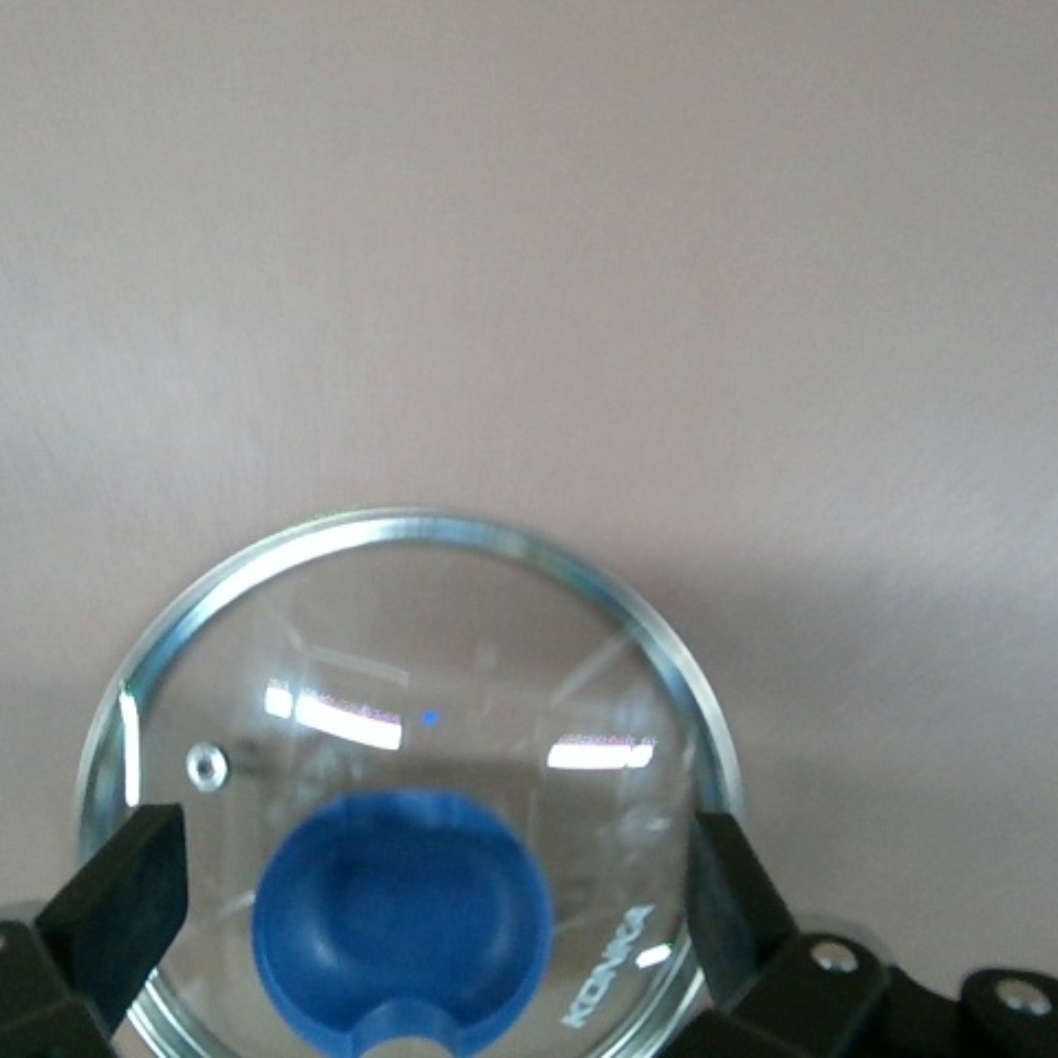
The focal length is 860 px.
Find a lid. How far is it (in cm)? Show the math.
Position in the image: (437, 750)
Opposite edges: (80, 784), (739, 784)
Size in pixels = 739 - 80 = 659 px
True size ≈ 17.5 cm
Depth = focal length * true size / size in pixels = 860 * 17.5 / 659 = 22.8 cm
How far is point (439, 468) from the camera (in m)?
0.226
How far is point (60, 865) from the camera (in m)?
0.224
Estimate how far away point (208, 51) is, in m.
0.220
